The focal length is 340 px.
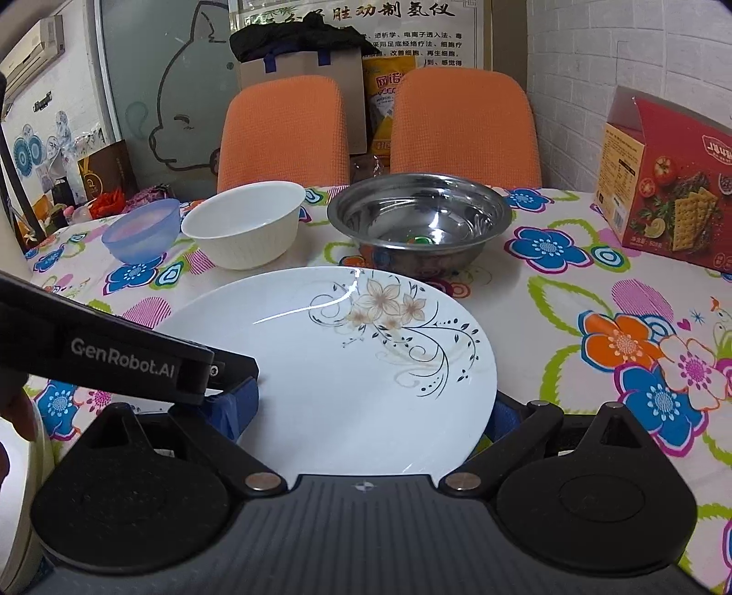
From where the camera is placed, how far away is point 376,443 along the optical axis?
0.433 feet

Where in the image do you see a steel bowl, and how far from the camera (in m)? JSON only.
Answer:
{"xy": [419, 220], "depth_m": 0.287}

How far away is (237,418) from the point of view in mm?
110

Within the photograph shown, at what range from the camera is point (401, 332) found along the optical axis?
0.553 ft

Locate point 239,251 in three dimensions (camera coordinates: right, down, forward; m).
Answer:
(-0.098, -0.037, 0.251)

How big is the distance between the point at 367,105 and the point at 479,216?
0.953m

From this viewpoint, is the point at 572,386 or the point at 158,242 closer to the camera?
the point at 572,386

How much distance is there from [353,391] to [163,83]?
64.31 inches

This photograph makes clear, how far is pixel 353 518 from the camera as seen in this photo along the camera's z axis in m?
0.047

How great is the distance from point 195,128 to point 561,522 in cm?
163.6

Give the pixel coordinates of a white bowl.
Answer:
(245, 224)

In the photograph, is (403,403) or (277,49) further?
(277,49)

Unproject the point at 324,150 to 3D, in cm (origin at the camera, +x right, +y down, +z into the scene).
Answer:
(-9.7, -34.3, 73.8)

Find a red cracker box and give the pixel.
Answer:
(664,183)

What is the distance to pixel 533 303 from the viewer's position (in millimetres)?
223

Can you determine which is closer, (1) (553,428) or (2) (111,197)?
(1) (553,428)

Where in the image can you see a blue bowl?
[142, 229]

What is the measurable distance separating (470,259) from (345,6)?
1.197m

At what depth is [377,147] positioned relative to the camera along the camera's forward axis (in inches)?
41.67

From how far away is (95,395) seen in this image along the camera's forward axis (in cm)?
17.9

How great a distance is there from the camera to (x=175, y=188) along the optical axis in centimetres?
141.9
